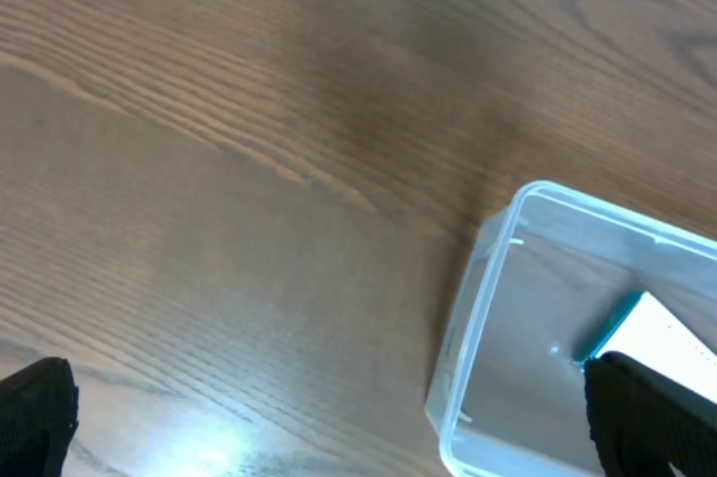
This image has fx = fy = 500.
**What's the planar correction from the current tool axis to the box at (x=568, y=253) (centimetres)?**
right by 17.8cm, down by 14.4cm

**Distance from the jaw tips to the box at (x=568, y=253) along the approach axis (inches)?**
10.8in

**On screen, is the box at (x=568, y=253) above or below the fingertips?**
above

